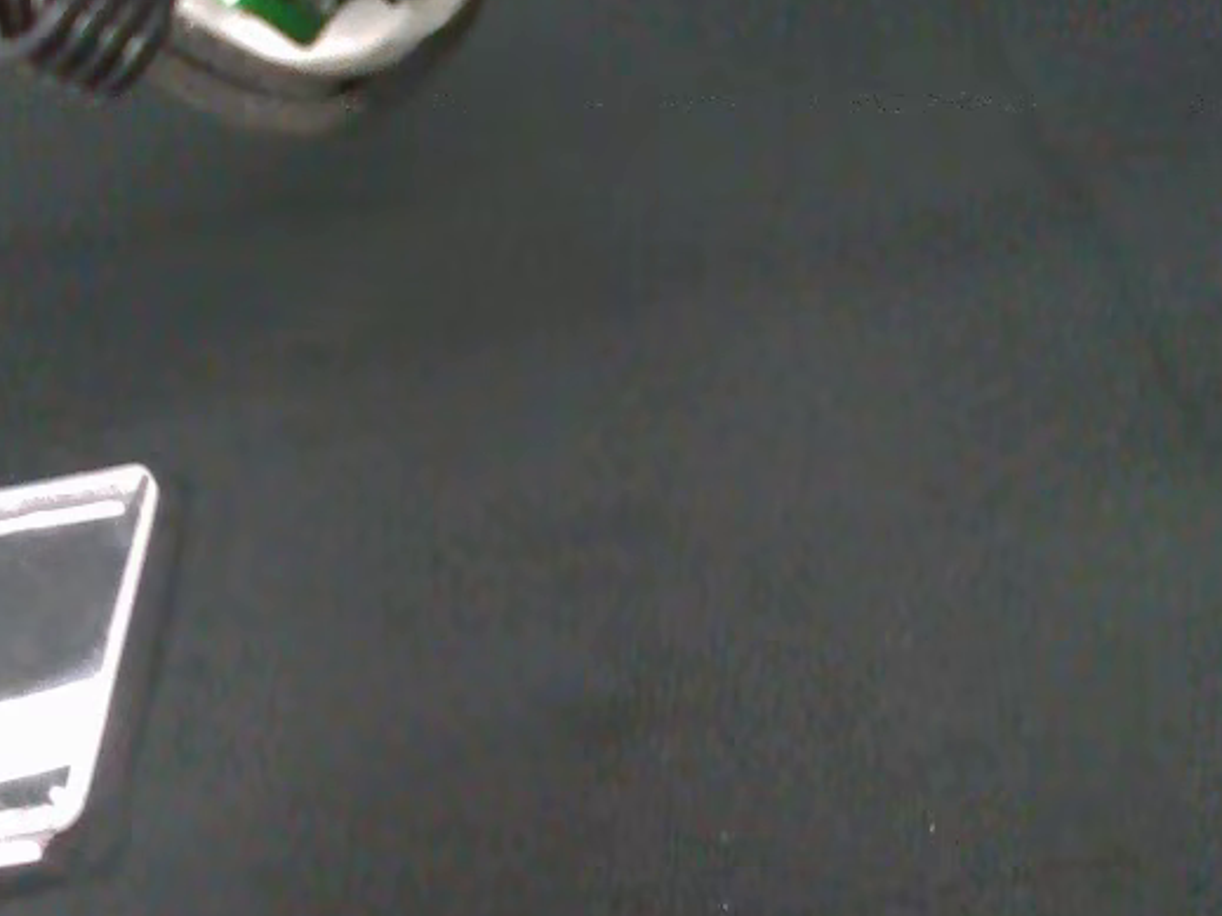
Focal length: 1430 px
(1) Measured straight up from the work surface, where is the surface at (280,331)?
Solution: Roughly 0.0 cm
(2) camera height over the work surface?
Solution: Roughly 23.4 cm
